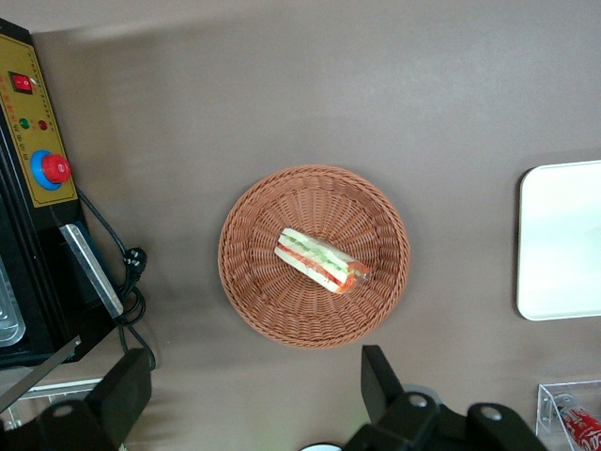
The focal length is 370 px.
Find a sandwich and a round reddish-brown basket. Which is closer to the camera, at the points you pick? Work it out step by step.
Sandwich: at (321, 262), depth ≈ 50.8 cm
Round reddish-brown basket: at (254, 292), depth ≈ 60.5 cm
Depths: 50.8 < 60.5
Closer: sandwich
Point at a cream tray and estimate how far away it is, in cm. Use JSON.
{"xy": [563, 244], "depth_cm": 60.4}
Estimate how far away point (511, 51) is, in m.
0.542
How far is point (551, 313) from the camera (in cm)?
62.9
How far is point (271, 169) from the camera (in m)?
0.586
